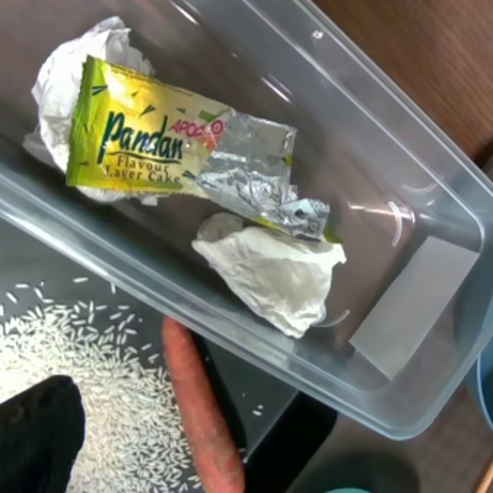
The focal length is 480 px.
[request] How far across, left or right, is the wrapper at (x=167, y=143) from the jaws? I need it in centimeters.
[reply] 6.5 cm left.
[request] Looking down the gripper's axis, how far ahead of the tips is the wrapper at (x=167, y=143)? I need it in centimeters.
[reply] Around 15.5 cm.
[request] From the hand camera, give the wrapper at (x=167, y=143)'s vertical offset from the gripper centerline. I need it in centimeters.
[reply] 0.9 cm up.
